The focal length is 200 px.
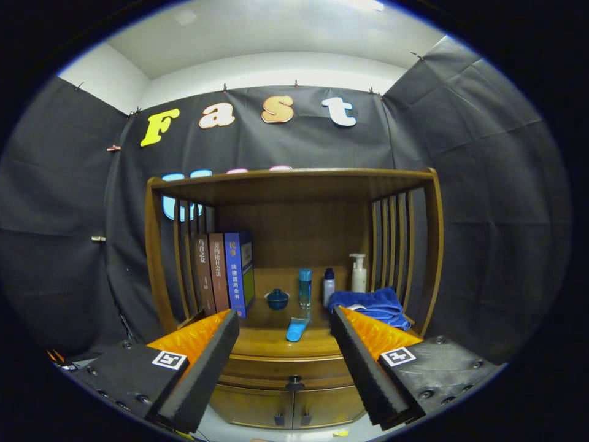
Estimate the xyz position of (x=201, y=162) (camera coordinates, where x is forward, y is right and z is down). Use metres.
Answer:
(0.991, -0.511, -0.381)

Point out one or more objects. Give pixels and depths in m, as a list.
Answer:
- small blue lidded bowl (277, 299): 0.521 m
- pump bottle (358, 274): 0.548 m
- top shelf (291, 179): 0.338 m
- small white bottle (328, 286): 0.537 m
- countertop (267, 340): 0.353 m
- folded blue towel (371, 304): 0.392 m

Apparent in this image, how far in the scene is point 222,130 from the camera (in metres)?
1.018

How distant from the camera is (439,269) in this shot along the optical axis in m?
0.288

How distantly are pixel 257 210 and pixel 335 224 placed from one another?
266 millimetres

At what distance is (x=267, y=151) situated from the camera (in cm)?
102.5

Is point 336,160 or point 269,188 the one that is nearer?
point 269,188

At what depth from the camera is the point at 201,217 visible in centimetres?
54.4

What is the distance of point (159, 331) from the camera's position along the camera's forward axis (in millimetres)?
876

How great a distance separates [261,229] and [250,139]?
68.0 cm

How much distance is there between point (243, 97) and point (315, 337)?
1.443 metres

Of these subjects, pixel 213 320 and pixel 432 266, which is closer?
pixel 213 320

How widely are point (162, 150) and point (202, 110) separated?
1.287 feet

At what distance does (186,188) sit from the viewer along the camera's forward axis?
340 millimetres

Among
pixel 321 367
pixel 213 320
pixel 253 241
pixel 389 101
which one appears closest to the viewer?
pixel 213 320

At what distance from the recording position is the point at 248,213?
2.202ft

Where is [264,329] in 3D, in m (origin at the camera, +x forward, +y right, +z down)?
(0.405, -0.068, 0.294)

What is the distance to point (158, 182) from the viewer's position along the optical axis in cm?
30.7
